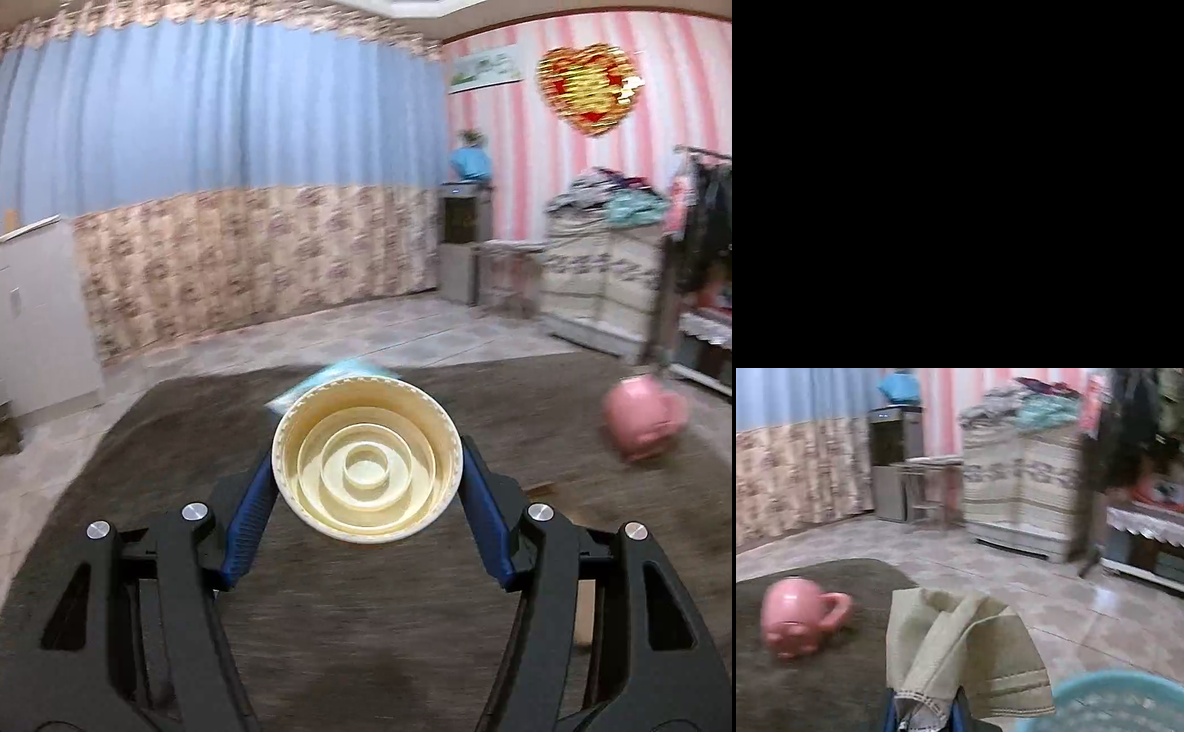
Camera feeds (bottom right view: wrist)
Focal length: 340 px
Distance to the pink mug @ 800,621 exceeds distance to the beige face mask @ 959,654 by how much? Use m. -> Around 0.20 meters.
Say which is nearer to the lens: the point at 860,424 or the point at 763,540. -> The point at 763,540.
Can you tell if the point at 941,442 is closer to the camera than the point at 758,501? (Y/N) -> N.
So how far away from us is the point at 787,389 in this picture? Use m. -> Around 2.26 meters.
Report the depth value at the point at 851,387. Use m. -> Around 2.72 meters.
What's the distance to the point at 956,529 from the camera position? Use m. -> Around 2.65 meters.
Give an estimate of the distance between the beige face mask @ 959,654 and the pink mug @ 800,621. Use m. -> Around 0.26 meters.
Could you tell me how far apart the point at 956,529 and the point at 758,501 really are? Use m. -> Around 1.62 meters.
